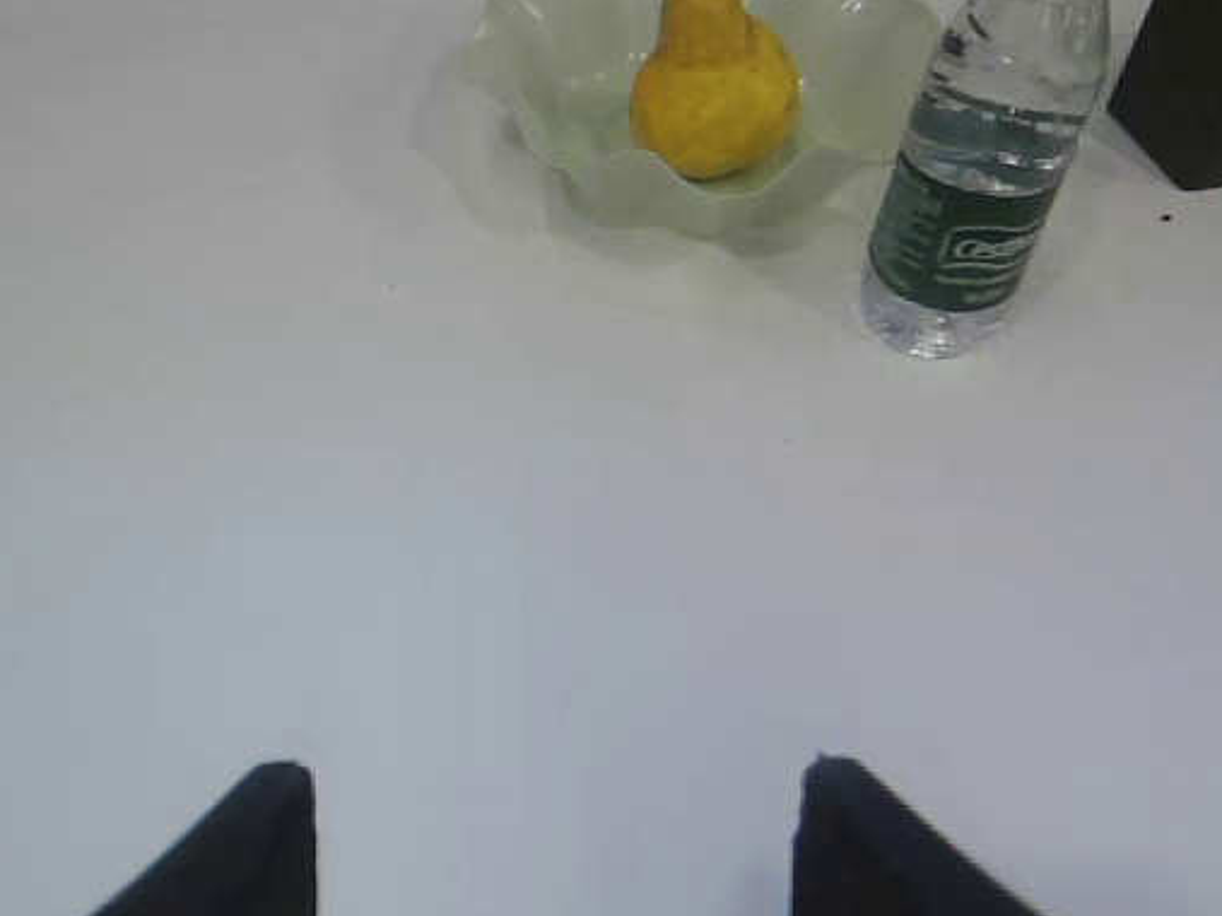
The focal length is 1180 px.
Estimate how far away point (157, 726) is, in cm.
37.9
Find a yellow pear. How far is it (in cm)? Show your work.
Pixel: (712, 87)
Edges: (632, 89), (799, 89)
Span in pixels = 799 - 632 = 167 px
Actual span ≈ 7.4 cm
Depth = focal length * actual span / span in pixels = 1180 * 7.4 / 167 = 52.3 cm
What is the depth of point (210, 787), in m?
0.37
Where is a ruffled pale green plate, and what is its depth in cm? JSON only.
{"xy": [555, 68], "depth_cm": 58.2}
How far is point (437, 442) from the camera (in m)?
0.46
